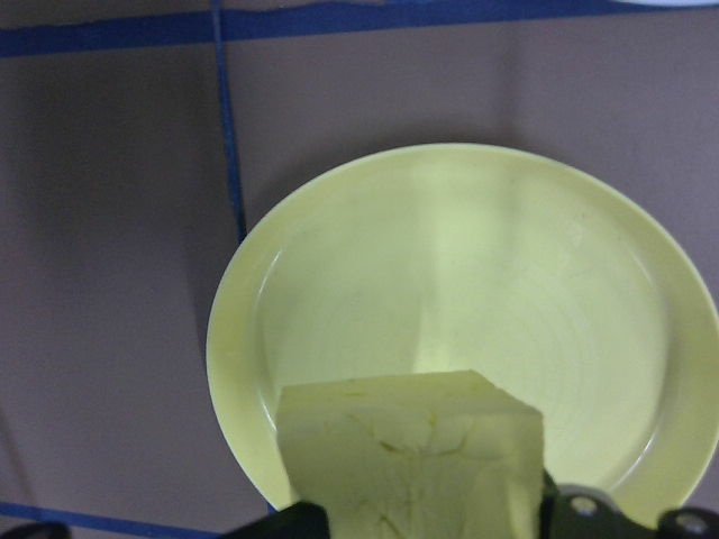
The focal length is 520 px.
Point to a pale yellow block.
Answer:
[410,455]

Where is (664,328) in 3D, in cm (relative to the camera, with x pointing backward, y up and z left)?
(-20.3, -2.3, -11.8)

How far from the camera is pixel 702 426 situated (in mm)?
205

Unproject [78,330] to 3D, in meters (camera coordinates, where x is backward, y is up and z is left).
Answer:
(-0.264, -0.032, 0.145)

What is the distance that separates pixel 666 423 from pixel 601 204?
0.10 m

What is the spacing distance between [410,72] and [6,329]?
24.3 centimetres

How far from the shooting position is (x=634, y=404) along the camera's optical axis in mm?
217

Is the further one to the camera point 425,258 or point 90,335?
point 90,335

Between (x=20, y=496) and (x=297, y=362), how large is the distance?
21.6 centimetres

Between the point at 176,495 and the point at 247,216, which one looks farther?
the point at 176,495

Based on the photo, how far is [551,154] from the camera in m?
0.20

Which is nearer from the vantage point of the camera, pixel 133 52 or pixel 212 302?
pixel 133 52

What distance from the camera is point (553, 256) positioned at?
7.98 inches

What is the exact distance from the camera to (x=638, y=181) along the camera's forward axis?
193 mm

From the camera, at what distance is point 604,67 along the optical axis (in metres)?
0.18

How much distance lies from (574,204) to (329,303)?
107 millimetres

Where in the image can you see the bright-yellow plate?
[466,326]

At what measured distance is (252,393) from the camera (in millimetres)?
243

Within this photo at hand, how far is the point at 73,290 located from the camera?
0.839ft
